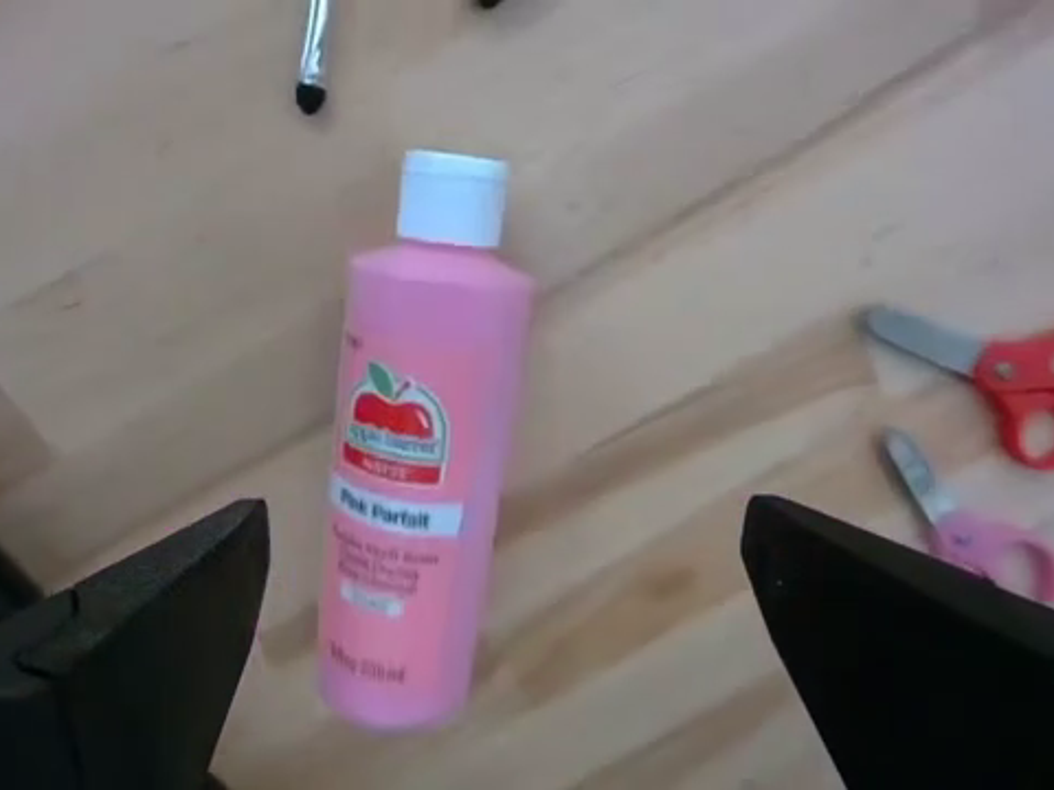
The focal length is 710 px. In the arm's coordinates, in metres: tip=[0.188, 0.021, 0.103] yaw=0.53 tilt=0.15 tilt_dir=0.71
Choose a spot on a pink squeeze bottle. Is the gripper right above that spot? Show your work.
Pink squeeze bottle: pixel (440, 299)
Where the gripper would land: (440, 383)
Gap right in the image ≈ 0.000 m
Gap up in the image ≈ 0.021 m
Image right, in the arm's axes = (cos(yaw), sin(yaw)) = (cos(0.53), sin(0.53)) = (0.863, 0.506)
Image up, in the arm's axes = (-sin(yaw), cos(yaw)) = (-0.506, 0.863)
Move = gap right · image right + gap up · image up = 0.000 · (0.863, 0.506) + 0.021 · (-0.506, 0.863) = (-0.011, 0.018) m
Goal = tip + move = (0.188, 0.021) + (-0.011, 0.018) = (0.177, 0.039) m
Distance to move = √((-0.011)² + 0.018²) = 0.021 m
Lined up (within 0.02 m)? 0.021 ≥ 0.02, so no
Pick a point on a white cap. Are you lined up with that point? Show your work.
White cap: pixel (453, 185)
Where the gripper would land: (440, 383)
Gap right in the image ≈ 0.005 m
Gap up in the image ≈ 0.048 m
Image right, in the arm's axes = (cos(yaw), sin(yaw)) = (cos(0.53), sin(0.53)) = (0.863, 0.506)
Image up, in the arm's axes = (-sin(yaw), cos(yaw)) = (-0.506, 0.863)
Move = gap right · image right + gap up · image up = 0.005 · (0.863, 0.506) + 0.048 · (-0.506, 0.863) = (-0.020, 0.044) m
Goal = tip + move = (0.188, 0.021) + (-0.020, 0.044) = (0.168, 0.065) m
Distance to move = √((-0.020)² + 0.044²) = 0.048 m
Lined up (within 0.02 m)? 0.048 ≥ 0.02, so no
